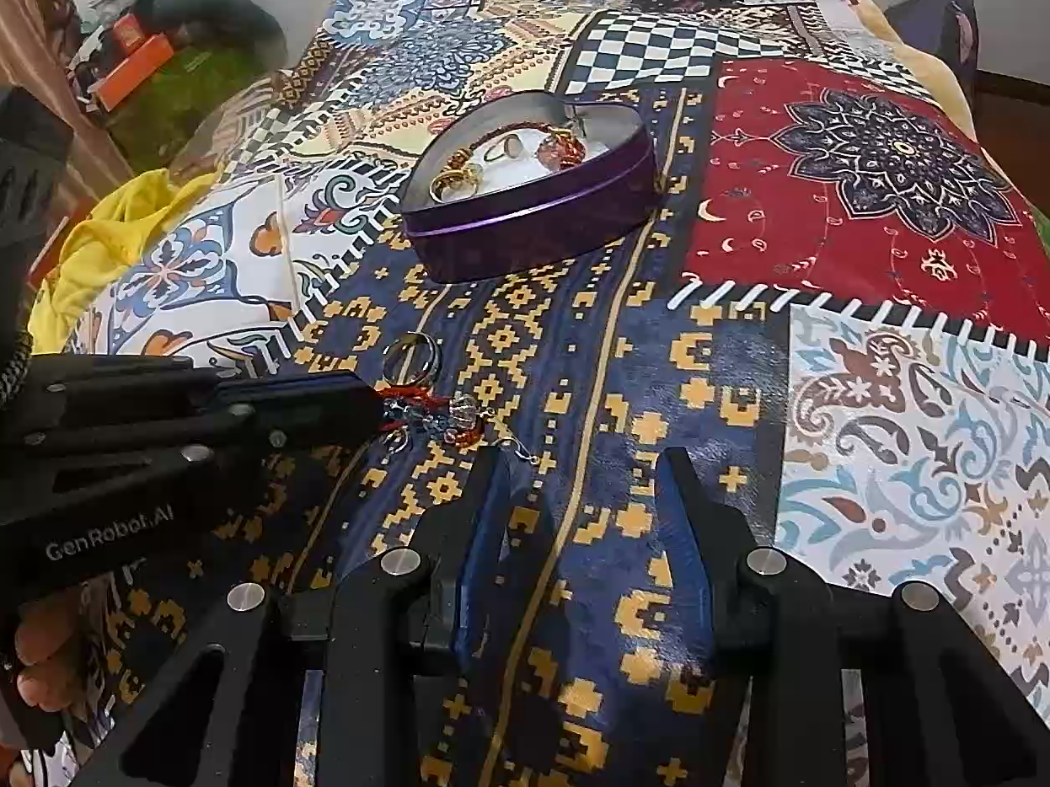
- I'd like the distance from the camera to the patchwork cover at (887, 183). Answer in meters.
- ~0.177m
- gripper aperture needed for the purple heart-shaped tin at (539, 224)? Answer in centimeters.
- ~9.9cm
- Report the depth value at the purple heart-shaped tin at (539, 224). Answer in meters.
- ~0.180m
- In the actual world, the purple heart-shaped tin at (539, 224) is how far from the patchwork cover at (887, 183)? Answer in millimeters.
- ~141mm
